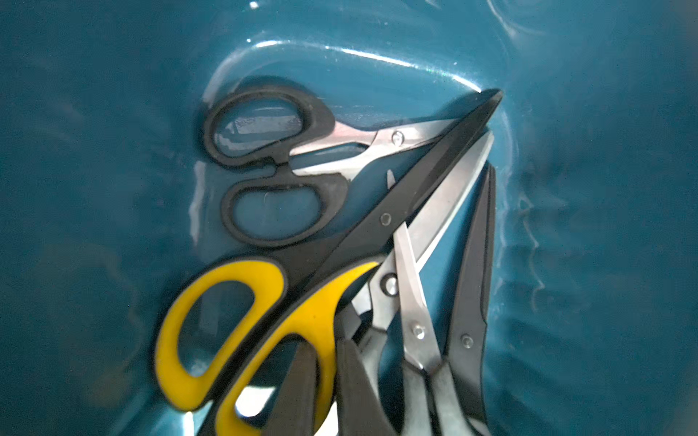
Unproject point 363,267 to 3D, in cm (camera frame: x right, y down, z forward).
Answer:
(1.1, 1.9, 9.4)

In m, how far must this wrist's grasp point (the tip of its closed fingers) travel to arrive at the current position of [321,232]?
0.046

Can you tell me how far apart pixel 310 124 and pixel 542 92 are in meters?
0.099

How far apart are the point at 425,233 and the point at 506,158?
58 mm

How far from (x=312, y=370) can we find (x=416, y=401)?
57 mm

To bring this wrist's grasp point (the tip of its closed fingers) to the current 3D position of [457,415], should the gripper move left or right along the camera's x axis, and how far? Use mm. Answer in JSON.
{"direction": "right", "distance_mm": 49}

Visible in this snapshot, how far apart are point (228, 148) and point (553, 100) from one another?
0.136m

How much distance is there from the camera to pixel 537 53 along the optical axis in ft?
0.316

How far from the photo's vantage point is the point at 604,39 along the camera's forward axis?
81 millimetres

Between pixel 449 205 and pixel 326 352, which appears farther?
pixel 449 205

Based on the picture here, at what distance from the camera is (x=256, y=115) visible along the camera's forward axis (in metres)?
0.101

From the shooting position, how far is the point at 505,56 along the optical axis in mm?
103

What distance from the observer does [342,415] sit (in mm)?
62

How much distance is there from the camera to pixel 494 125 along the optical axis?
4.60 inches

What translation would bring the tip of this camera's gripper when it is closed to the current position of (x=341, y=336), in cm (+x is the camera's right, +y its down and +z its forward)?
(0.3, -0.4, 0.4)

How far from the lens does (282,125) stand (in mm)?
102

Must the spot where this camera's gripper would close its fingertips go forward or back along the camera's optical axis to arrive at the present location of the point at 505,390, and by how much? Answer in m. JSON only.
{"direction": "forward", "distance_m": 0.022}

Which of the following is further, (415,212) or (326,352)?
(415,212)

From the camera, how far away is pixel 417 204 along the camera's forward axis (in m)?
0.101

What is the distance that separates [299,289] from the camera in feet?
0.323

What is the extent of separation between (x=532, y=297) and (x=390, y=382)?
7.6cm

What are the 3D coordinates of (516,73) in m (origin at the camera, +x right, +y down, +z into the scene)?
(0.079, -0.058, 0.105)

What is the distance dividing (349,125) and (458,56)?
0.181 feet

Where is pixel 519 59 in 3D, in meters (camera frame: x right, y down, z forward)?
(0.077, -0.061, 0.101)
